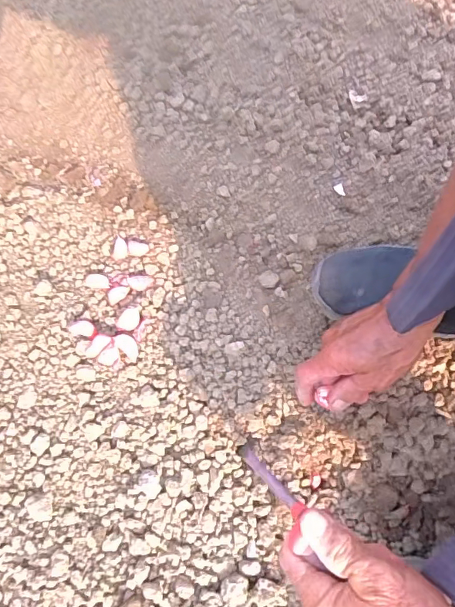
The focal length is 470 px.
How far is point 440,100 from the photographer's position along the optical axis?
64.9 cm

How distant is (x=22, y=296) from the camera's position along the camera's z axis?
56.6 cm

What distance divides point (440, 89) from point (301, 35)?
21.7 cm

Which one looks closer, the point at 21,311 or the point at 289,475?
the point at 289,475

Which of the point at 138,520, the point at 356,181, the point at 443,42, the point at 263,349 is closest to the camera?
the point at 138,520

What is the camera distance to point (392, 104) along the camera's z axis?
64.8 cm

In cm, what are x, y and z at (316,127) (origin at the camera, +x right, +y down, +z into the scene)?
(12.0, -23.6, 63.4)

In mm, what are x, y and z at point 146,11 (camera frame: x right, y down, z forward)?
(-123, -442, 716)

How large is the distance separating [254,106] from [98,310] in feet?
1.14

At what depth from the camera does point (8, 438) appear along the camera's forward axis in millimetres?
510

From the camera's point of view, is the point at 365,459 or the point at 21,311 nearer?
the point at 365,459

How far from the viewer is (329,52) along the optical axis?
0.69m

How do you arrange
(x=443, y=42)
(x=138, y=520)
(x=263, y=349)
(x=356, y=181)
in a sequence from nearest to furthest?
(x=138, y=520)
(x=263, y=349)
(x=356, y=181)
(x=443, y=42)

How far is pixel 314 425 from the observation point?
504 millimetres

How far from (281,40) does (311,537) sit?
0.67 meters

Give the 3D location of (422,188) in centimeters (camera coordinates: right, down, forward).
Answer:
(24.8, -14.6, 60.1)

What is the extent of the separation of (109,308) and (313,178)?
30.6cm

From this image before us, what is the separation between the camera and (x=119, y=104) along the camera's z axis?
654 mm

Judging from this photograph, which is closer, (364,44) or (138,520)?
(138,520)

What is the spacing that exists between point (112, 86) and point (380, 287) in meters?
0.46

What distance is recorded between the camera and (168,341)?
1.793 feet

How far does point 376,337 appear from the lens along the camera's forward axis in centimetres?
42.2

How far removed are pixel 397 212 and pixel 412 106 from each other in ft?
0.56
